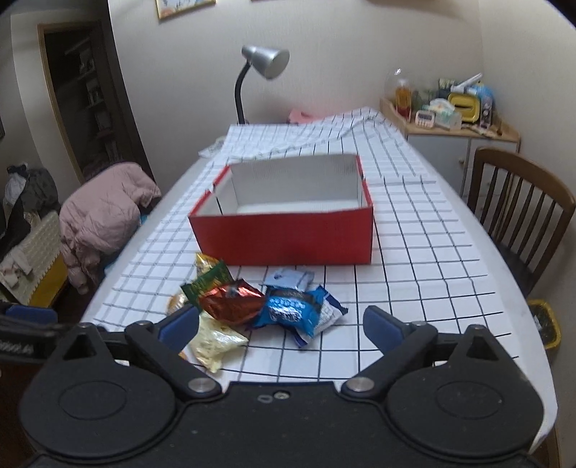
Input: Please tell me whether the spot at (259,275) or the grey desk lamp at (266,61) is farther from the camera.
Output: The grey desk lamp at (266,61)
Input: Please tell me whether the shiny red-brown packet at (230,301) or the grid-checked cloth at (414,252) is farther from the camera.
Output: The grid-checked cloth
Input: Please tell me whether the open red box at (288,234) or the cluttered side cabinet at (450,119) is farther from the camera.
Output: The cluttered side cabinet
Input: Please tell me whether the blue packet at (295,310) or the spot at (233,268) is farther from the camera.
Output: The spot at (233,268)
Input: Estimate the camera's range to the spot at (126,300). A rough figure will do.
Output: 42cm
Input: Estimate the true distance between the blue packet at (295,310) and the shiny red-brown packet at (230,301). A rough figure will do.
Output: 8cm
